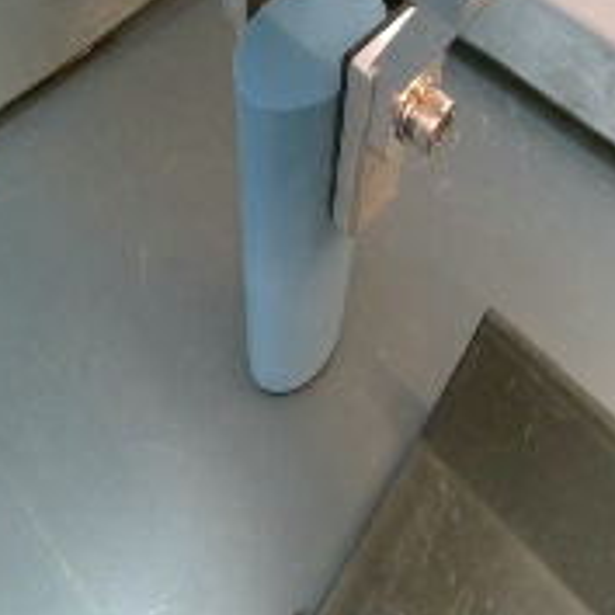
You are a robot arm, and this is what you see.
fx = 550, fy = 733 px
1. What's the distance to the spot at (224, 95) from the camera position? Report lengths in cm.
26.0cm
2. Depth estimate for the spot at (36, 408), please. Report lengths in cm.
18.9cm
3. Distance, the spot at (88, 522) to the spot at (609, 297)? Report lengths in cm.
21.0cm
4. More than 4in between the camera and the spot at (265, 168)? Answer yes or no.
yes
